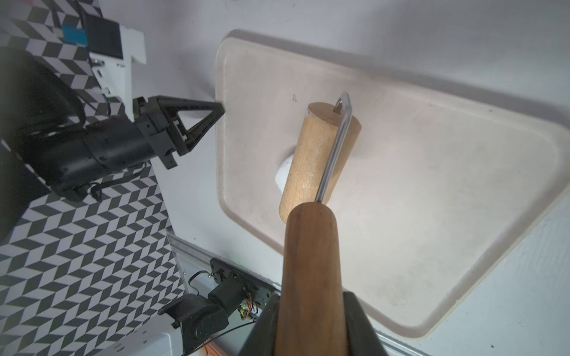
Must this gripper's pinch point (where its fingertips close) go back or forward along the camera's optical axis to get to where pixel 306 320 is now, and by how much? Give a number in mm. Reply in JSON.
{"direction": "back", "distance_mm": 28}

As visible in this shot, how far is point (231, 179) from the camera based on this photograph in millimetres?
358

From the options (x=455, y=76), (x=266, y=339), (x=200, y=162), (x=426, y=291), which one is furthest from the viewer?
(x=200, y=162)

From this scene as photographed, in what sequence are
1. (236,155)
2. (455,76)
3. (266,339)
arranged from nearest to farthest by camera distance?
(266,339), (455,76), (236,155)

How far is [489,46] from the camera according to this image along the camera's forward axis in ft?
0.496

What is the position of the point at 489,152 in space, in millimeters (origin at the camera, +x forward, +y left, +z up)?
(170, -166, 26)

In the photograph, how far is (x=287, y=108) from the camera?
0.831 feet

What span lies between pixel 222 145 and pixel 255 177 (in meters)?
0.079

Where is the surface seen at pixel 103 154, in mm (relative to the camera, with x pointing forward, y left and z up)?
(234, 224, 34)

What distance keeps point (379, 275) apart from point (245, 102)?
28.7 cm

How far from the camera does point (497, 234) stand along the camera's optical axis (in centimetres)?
18.5

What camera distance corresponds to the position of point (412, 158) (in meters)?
0.201

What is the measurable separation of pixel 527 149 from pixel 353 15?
0.180 metres

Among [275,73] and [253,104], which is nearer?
[275,73]

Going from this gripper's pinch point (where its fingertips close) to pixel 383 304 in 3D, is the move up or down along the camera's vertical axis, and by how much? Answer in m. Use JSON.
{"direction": "down", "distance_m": 0.103}

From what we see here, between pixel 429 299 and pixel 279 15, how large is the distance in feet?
1.160

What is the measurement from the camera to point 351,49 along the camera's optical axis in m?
0.197

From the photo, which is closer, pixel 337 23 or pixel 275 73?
pixel 337 23

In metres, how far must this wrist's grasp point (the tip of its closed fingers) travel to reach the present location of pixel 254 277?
0.366

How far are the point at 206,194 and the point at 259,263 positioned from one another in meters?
0.173

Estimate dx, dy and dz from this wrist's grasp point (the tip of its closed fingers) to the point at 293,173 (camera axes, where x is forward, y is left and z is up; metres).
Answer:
(0.059, 0.005, 0.059)

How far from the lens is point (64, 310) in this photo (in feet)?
1.718

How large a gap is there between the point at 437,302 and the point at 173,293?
0.873 metres

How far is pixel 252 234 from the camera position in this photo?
1.200 feet

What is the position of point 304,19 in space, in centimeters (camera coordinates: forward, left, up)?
(21.0, -1.1, 16.3)

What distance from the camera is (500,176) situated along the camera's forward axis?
0.171m

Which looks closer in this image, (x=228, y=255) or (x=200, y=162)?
(x=200, y=162)
